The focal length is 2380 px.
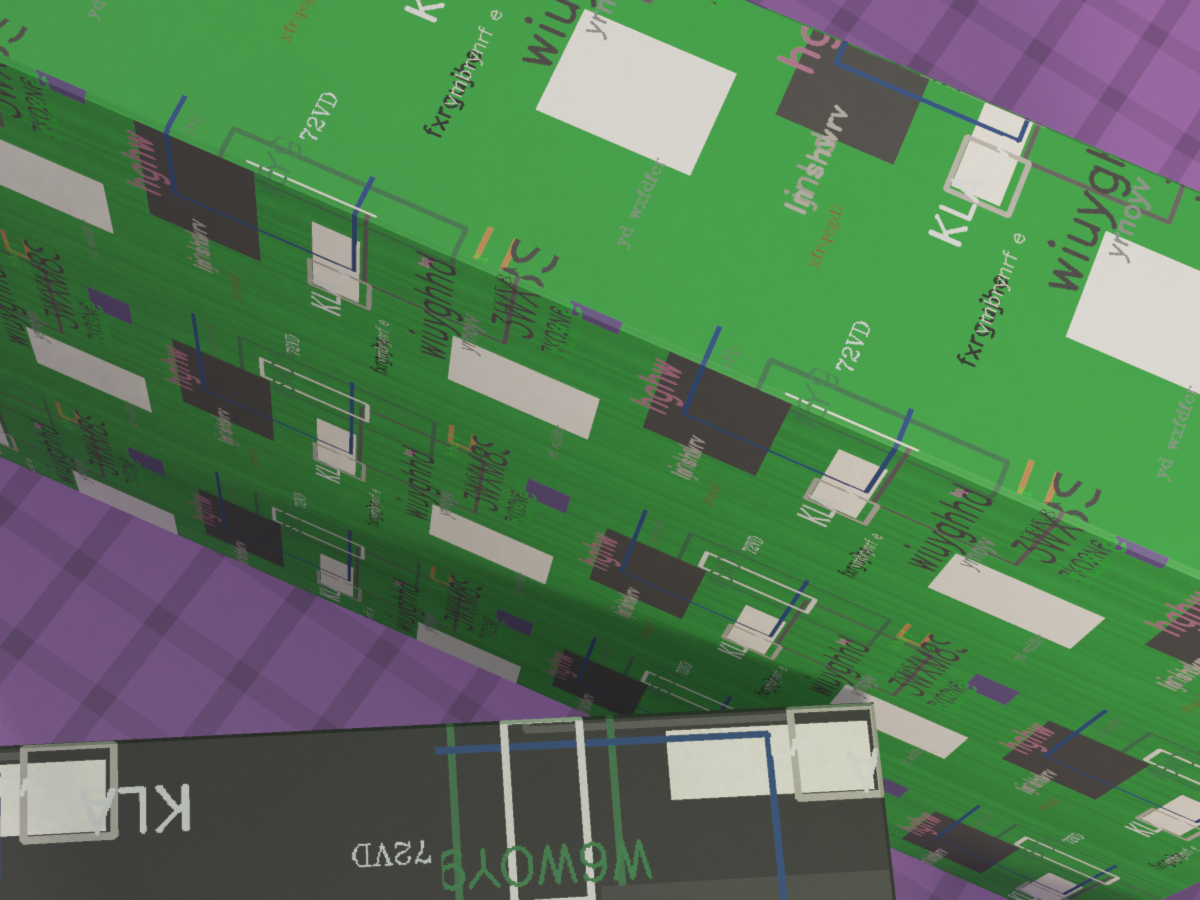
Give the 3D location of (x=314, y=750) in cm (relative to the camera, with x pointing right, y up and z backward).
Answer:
(-4.7, -4.9, -39.0)

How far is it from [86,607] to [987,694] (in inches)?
7.90

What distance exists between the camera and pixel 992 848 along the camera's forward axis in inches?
18.11

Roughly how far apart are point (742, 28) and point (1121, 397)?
0.072 metres

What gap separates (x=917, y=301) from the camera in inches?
12.45

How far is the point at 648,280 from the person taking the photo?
0.313 meters

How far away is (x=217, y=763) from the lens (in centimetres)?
38.8

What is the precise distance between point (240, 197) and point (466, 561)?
12.3cm

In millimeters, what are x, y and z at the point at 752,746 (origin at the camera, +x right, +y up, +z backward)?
(26, -50, -398)

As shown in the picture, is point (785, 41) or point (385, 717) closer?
point (785, 41)

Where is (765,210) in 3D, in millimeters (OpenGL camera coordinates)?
(22, 32, -318)

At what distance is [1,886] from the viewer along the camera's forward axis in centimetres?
37.8

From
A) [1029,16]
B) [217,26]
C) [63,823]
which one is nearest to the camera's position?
[217,26]

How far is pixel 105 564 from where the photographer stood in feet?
1.620

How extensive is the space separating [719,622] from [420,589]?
0.258 ft

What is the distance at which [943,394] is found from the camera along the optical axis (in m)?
0.312

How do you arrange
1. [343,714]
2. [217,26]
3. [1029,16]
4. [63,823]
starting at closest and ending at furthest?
[217,26]
[63,823]
[343,714]
[1029,16]

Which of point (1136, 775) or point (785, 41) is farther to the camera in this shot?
point (1136, 775)

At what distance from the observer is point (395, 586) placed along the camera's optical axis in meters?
0.465

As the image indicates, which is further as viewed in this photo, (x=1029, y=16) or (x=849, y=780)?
(x=1029, y=16)

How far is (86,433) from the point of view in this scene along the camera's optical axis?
45.6 centimetres

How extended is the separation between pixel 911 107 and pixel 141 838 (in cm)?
17.0

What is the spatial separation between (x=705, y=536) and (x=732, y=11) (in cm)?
8.4
